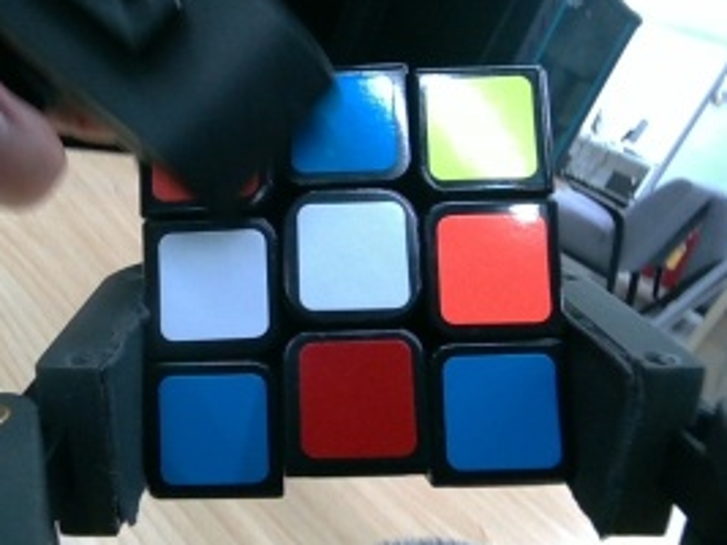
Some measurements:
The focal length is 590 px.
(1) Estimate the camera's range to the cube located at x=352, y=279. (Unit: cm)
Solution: 8.0 cm
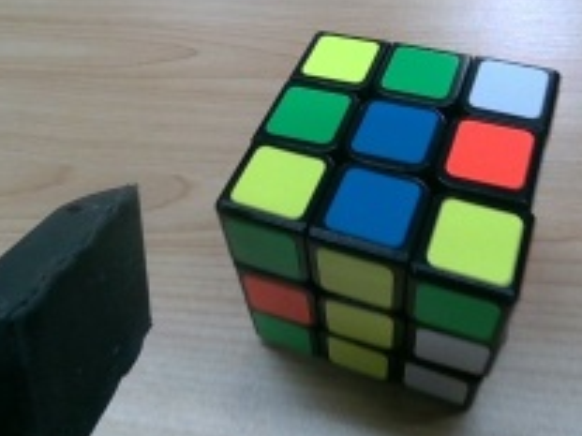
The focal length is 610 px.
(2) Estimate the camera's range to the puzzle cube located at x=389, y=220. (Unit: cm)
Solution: 11.0 cm
